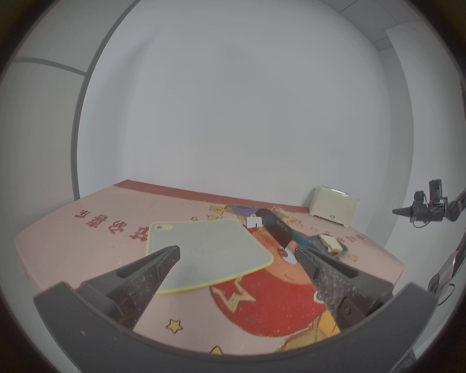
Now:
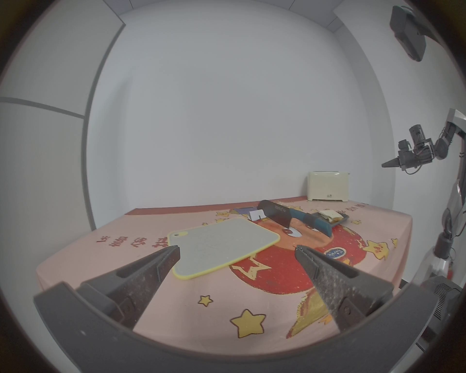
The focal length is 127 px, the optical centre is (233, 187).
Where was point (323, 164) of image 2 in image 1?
[334, 180]
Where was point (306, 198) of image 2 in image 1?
[307, 211]
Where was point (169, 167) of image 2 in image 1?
[171, 144]
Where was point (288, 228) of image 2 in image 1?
[284, 248]
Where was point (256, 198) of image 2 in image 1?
[255, 197]
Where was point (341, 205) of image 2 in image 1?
[341, 230]
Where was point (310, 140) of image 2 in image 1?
[328, 151]
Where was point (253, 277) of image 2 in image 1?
[233, 309]
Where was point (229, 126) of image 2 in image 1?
[247, 113]
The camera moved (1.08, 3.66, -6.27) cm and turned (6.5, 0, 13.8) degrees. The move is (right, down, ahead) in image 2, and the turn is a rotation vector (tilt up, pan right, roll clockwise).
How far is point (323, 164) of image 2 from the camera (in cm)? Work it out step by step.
In image 1: (334, 180)
Lens distortion: too large to triangulate
Depth ≈ 76.3 cm
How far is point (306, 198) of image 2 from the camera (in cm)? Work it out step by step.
In image 1: (307, 211)
Lens distortion: too large to triangulate
Depth ≈ 68.2 cm
